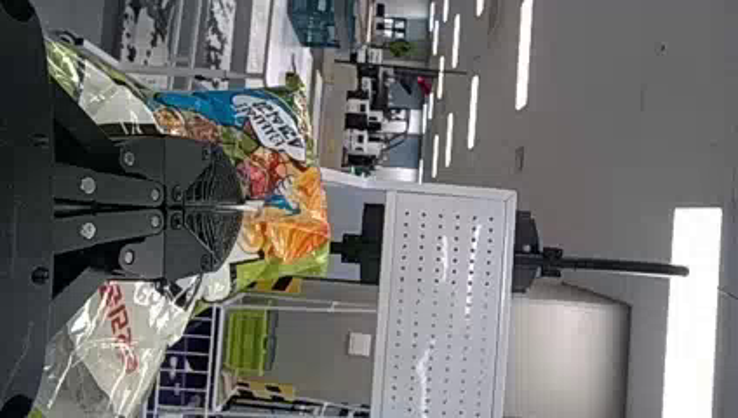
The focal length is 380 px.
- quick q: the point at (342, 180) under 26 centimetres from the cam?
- No.
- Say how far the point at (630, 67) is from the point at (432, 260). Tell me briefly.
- Best guess: 268 centimetres.
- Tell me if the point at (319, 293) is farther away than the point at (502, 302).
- Yes.
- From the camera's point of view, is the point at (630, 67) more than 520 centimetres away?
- No.
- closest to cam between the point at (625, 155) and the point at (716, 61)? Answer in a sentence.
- The point at (716, 61) is closer.
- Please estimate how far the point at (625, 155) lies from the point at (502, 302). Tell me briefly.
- Estimated: 237 centimetres.
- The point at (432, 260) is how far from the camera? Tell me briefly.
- Roughly 56 centimetres from the viewpoint.
